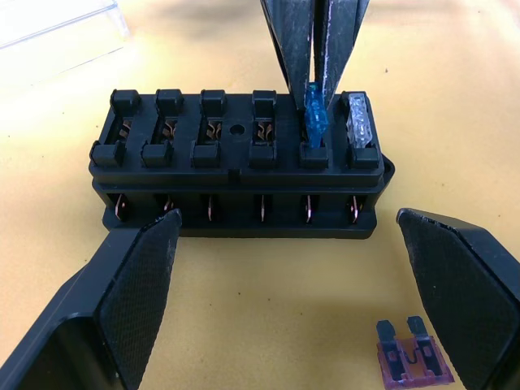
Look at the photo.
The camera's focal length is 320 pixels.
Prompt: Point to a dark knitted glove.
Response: Not in this picture.

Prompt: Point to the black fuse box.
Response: column 236, row 191

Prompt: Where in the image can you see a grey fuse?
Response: column 357, row 122

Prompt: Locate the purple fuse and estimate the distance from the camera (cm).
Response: column 413, row 361, 8.5 centimetres

